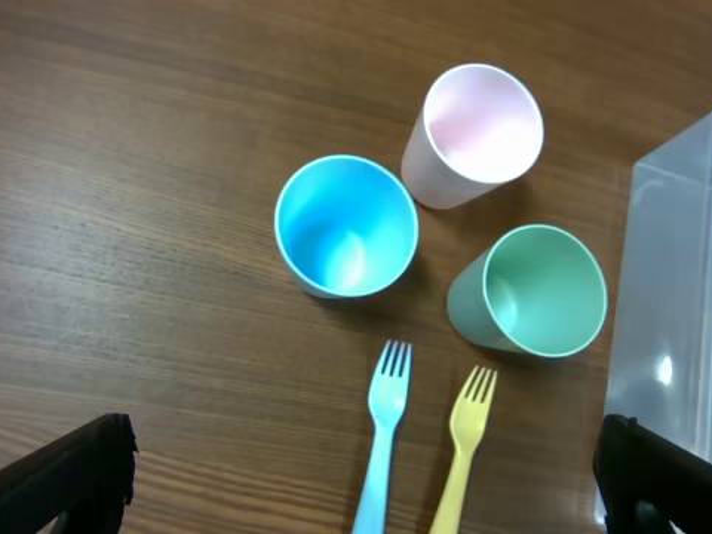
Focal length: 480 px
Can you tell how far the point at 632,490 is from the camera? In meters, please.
~0.081 meters

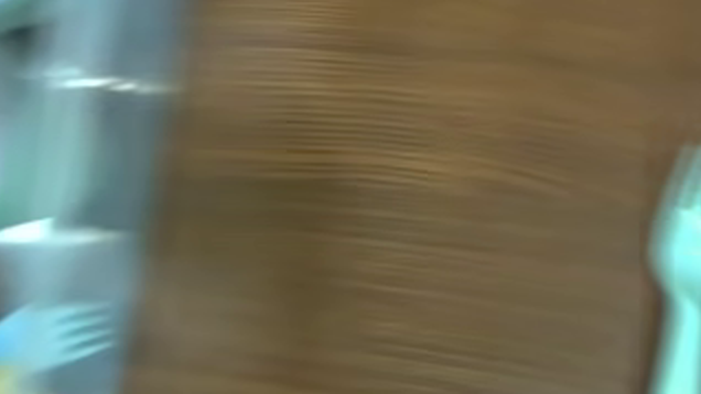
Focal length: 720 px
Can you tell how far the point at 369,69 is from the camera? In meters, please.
~0.281 meters

